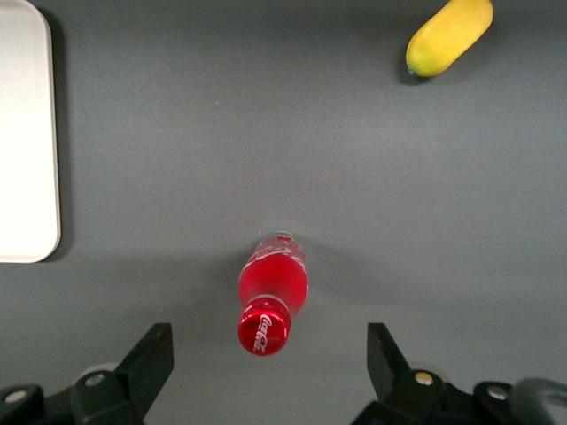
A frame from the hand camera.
> On a mirror-reversed display of this view, which side of the bottle at (269, 293) would the yellow fruit at (449, 36) show up on, left or right?
left
> Making a collage where they overlap and the real depth order is kept, which of the bottle at (269, 293) or the yellow fruit at (449, 36) goes behind?
the yellow fruit
> If one sentence says the tray at (27, 133) is not left of centre and another says the tray at (27, 133) is not right of centre, which sentence is wrong, the second or the first?
the first
> Would a left-to-right scan of this photo reach the yellow fruit at (449, 36) before the bottle at (269, 293)?
no
> Using a camera frame where z increases straight out from the lens, is the z value of the bottle at (269, 293) smaller than that of the yellow fruit at (449, 36)?
yes
